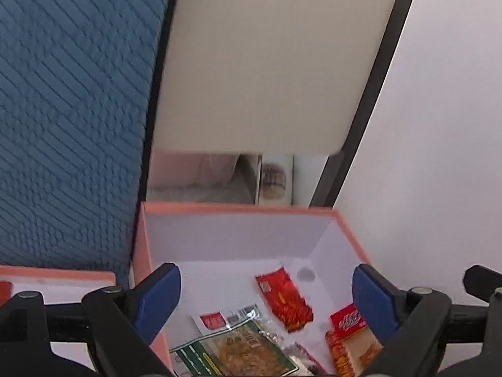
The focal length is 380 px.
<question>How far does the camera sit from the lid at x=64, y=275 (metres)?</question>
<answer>0.457 metres</answer>
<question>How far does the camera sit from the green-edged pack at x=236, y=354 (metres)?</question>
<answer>0.441 metres</answer>
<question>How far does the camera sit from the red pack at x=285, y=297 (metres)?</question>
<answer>0.539 metres</answer>
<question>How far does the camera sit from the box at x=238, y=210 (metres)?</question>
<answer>0.518 metres</answer>
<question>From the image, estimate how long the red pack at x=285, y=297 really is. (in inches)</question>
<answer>3.9 inches</answer>
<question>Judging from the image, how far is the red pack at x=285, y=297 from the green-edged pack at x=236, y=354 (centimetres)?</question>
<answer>12.7 centimetres</answer>
